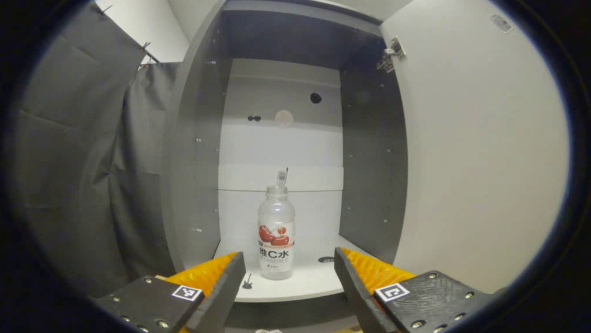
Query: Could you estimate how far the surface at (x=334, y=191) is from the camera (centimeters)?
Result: 11.6
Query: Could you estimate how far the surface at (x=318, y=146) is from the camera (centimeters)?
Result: 11.4
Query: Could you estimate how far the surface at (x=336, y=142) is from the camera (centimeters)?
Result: 11.7
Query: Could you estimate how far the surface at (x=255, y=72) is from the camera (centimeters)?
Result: 10.8
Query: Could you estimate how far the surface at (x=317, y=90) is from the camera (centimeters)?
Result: 11.7
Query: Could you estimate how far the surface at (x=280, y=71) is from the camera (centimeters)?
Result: 11.2
